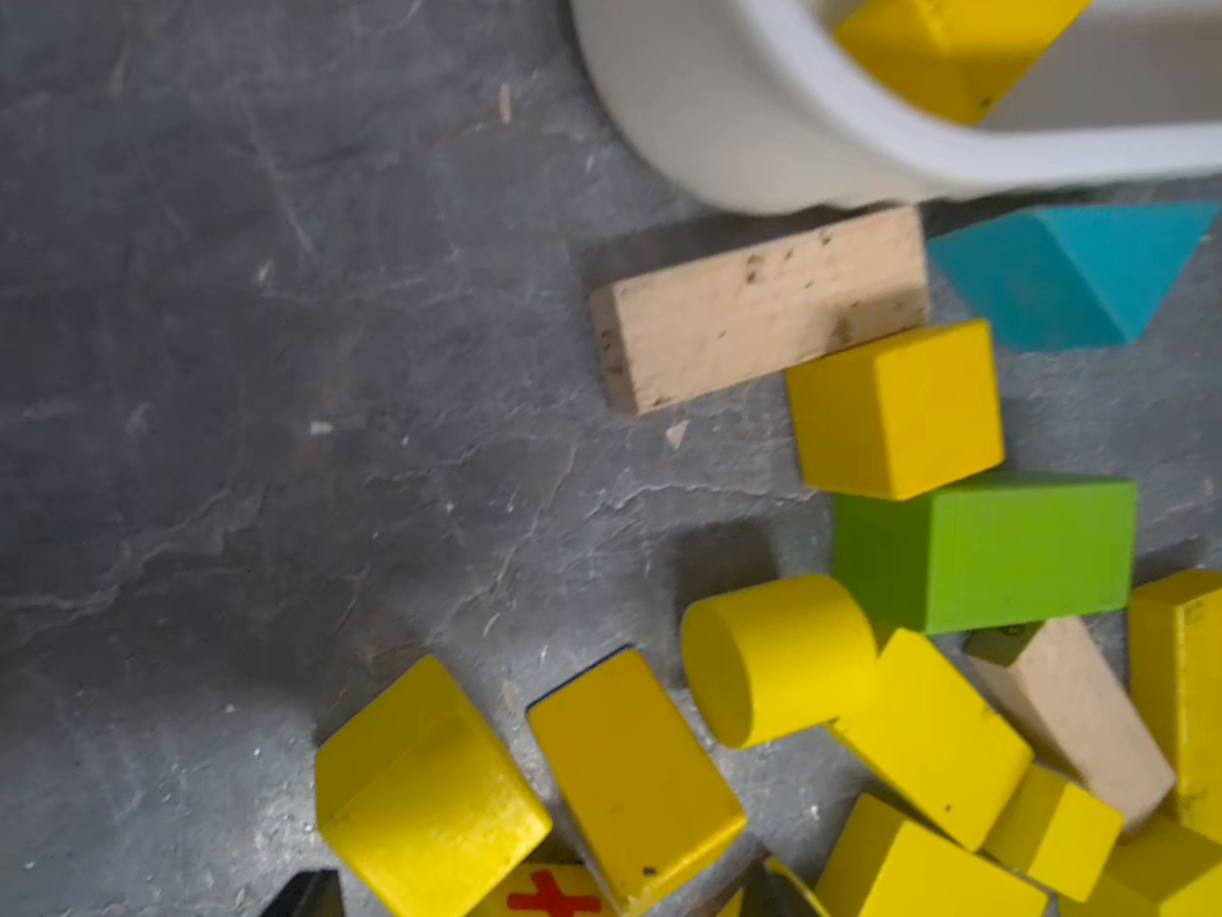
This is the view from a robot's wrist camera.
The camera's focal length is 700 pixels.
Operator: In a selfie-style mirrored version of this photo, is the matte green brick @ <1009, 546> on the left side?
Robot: yes
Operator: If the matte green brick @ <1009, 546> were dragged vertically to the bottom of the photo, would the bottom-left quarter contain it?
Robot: no
